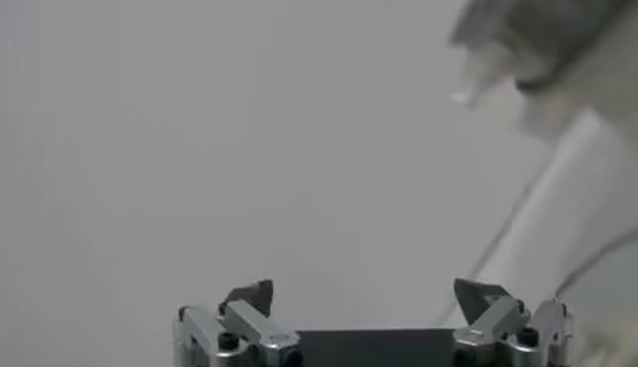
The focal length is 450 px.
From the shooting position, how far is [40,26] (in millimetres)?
721

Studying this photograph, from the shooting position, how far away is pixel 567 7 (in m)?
0.252

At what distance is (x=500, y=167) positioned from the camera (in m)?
0.647

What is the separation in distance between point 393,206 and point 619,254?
1.121ft

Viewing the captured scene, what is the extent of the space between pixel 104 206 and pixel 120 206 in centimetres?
2.5

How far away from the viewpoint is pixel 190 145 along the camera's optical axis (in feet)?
2.354

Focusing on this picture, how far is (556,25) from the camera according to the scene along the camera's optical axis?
0.870ft

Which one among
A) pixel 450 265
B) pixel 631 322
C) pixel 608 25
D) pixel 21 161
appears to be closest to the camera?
pixel 608 25

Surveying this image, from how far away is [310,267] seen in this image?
716 millimetres

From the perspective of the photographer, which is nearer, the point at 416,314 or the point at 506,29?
the point at 506,29

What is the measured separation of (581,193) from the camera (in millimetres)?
499

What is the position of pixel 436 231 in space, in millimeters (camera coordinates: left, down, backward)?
(-179, 73, -676)

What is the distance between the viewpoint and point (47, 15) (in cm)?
71.7

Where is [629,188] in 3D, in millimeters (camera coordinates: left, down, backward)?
(-298, 5, -416)

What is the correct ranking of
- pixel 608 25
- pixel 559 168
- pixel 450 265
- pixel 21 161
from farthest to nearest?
1. pixel 21 161
2. pixel 450 265
3. pixel 559 168
4. pixel 608 25

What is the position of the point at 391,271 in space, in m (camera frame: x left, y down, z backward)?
(-0.113, 0.136, -0.696)

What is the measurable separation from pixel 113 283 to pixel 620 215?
74.3 cm

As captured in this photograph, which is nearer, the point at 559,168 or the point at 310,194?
the point at 559,168

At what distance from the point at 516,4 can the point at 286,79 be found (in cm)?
44.7

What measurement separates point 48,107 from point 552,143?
30.67 inches

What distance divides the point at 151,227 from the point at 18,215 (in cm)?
23.0

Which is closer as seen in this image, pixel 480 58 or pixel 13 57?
pixel 480 58

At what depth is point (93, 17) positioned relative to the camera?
70.8 cm
